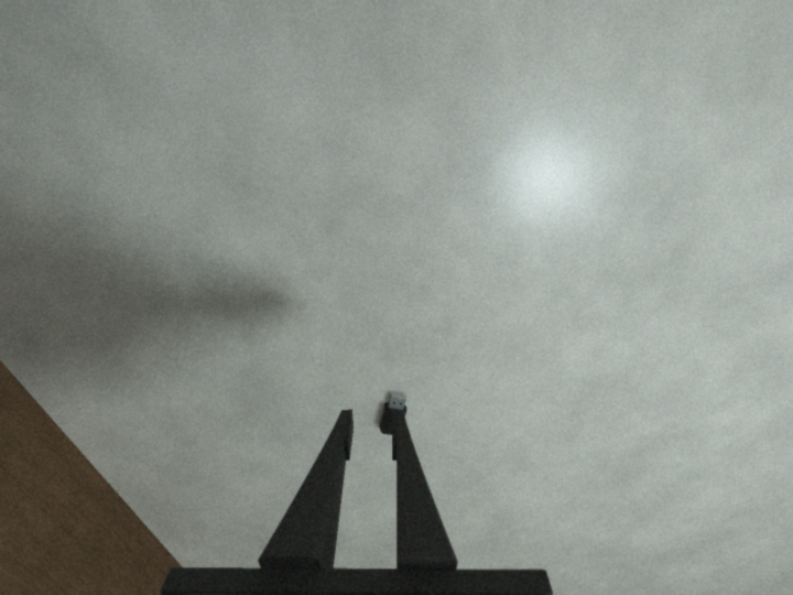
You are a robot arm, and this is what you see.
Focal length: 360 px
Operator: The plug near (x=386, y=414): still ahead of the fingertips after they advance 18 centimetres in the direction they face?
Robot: no
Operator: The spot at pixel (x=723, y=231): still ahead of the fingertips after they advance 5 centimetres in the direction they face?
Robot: yes
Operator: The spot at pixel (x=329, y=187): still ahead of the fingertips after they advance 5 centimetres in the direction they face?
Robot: yes
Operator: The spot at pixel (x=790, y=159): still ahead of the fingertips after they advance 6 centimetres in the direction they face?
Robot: yes
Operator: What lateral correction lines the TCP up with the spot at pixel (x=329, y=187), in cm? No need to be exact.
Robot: left 3 centimetres
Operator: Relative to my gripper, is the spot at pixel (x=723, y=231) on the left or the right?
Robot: right
